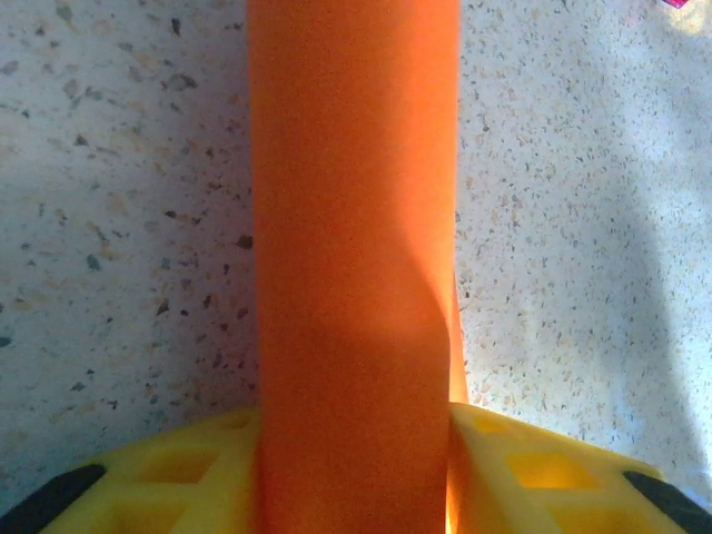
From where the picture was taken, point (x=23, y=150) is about 3.0 in away.
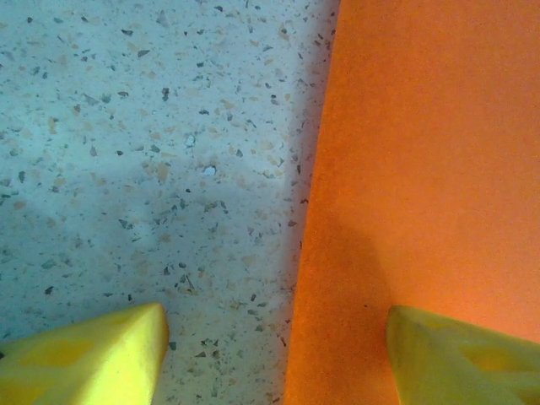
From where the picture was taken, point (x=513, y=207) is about 4.7 in away.
